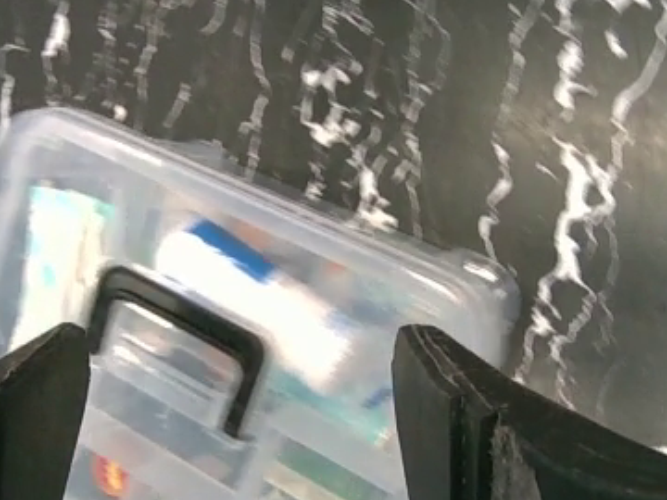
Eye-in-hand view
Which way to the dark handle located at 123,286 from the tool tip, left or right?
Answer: left
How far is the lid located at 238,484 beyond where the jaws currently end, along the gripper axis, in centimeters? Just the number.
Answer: 2.6
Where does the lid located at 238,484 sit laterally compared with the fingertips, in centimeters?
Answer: 0.7 left
